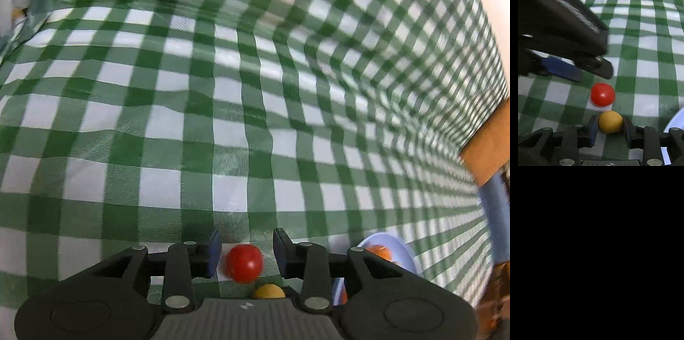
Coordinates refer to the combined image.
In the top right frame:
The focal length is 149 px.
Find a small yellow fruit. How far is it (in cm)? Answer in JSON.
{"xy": [610, 122], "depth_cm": 13.6}
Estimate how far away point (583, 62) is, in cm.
12.1
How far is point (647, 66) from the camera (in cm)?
22.4
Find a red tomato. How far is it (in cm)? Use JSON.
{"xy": [602, 94], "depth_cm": 18.1}
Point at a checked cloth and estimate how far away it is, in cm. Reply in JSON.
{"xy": [672, 40], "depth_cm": 25.7}
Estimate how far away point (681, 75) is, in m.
0.211
